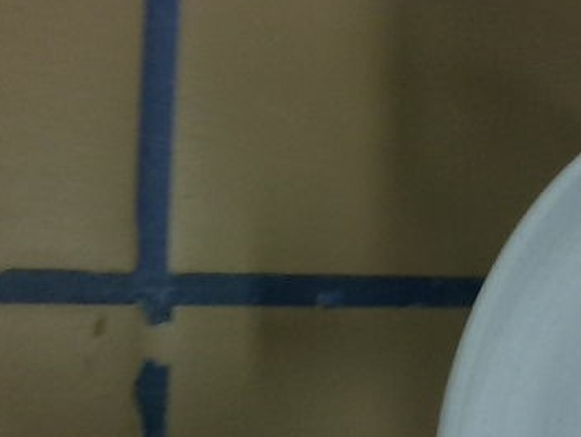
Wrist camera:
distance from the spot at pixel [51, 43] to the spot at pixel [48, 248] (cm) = 6
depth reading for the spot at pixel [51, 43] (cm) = 22
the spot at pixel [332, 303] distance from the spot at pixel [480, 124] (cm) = 7
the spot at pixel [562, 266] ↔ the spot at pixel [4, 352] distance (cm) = 16
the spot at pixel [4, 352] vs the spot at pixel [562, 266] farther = spot at pixel [4, 352]
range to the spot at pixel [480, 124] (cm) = 24
